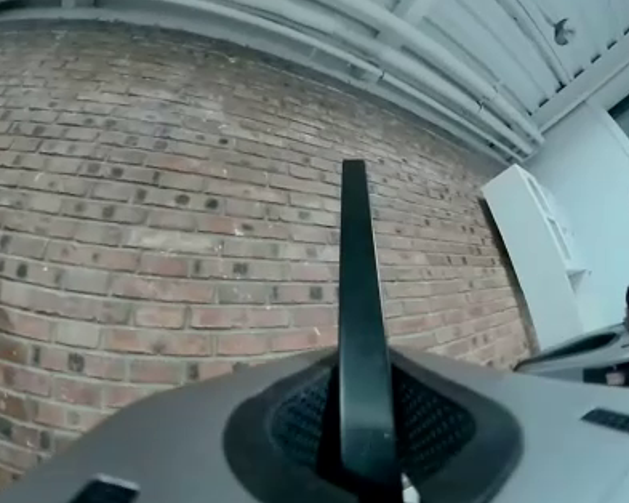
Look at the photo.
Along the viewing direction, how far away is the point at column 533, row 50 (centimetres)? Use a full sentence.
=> The estimated depth of the point at column 533, row 50 from the camera is 105.5 cm.
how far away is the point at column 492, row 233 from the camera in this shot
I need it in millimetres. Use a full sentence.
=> Looking through the camera, the point at column 492, row 233 is about 1173 mm away.
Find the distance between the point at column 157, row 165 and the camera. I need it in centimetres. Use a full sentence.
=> Relative to the camera, the point at column 157, row 165 sits at a depth of 61.8 cm.
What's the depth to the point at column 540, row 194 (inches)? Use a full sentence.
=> The point at column 540, row 194 appears at a camera distance of 40.0 in.
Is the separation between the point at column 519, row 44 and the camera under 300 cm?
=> Yep.
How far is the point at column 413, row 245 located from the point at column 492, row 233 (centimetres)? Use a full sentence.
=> The segment joining the point at column 413, row 245 and the point at column 492, row 233 has a length of 72.1 cm.
